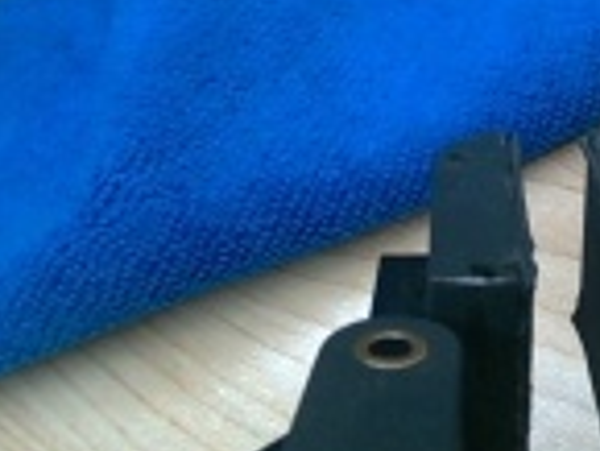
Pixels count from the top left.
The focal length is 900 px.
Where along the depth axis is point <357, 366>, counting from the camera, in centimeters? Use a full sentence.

The distance between the lens and point <357, 366> is 7.0 cm.

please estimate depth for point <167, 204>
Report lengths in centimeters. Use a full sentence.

From the viewpoint of this photo, point <167, 204> is 16.6 cm away.

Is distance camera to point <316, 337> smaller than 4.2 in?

no

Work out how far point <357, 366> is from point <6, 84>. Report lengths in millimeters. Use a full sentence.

The segment joining point <357, 366> and point <6, 84> has a length of 167 mm.

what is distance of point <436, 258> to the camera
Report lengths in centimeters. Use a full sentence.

The range from the camera to point <436, 258> is 7.8 cm.

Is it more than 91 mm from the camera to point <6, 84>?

yes

